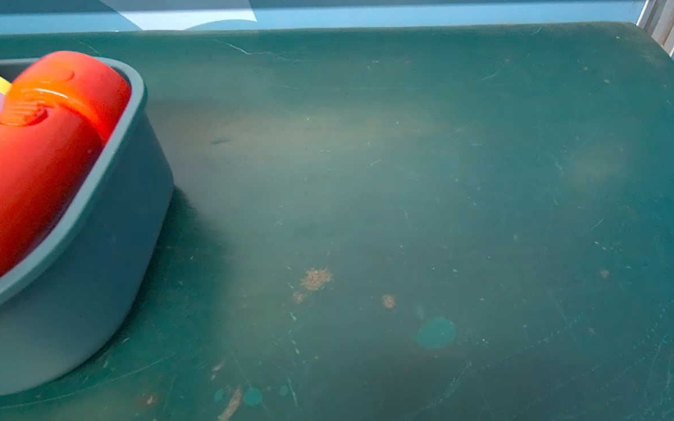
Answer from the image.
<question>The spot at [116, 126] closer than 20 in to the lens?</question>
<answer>yes</answer>
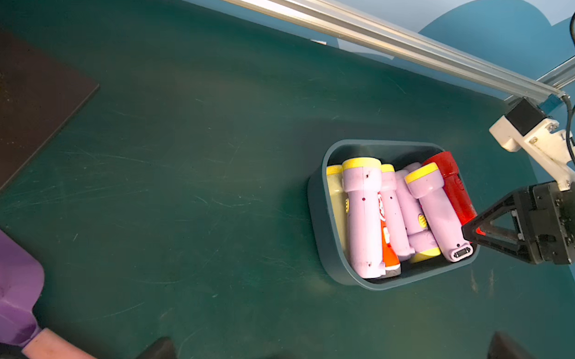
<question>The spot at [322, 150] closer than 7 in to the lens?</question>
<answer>no</answer>
